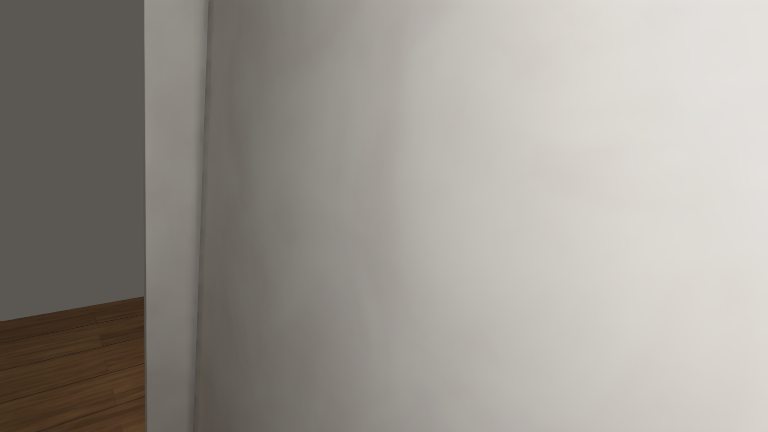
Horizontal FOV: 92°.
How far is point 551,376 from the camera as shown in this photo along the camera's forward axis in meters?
0.448

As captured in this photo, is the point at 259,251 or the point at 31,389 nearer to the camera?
the point at 259,251

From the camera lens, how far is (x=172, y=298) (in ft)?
4.758

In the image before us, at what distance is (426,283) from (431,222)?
0.097 metres

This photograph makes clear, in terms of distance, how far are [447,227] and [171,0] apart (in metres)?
1.182

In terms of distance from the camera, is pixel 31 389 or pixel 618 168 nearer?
pixel 618 168

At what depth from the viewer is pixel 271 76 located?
929 mm

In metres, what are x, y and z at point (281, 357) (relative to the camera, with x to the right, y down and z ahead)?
(-0.270, 0.372, 0.985)

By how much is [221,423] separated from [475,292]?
131.8 centimetres

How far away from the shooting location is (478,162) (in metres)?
0.504

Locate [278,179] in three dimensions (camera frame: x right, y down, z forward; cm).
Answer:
(-26.4, -9.1, 93.5)

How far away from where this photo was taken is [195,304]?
151.9cm

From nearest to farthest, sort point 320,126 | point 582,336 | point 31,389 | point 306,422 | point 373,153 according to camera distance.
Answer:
1. point 582,336
2. point 373,153
3. point 320,126
4. point 306,422
5. point 31,389

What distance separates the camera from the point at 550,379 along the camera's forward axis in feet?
1.472

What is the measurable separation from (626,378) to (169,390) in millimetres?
1736

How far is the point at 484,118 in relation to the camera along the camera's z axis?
49.3cm

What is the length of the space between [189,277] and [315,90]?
41.34 inches

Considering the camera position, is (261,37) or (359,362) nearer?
(359,362)

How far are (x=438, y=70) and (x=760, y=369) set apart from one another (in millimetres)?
474

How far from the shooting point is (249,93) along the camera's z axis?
1.031 meters

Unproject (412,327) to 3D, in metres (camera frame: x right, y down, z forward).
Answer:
(0.047, 0.184, 0.617)

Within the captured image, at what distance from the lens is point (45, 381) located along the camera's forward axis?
6.657 ft

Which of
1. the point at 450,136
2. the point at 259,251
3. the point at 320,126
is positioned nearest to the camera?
the point at 450,136
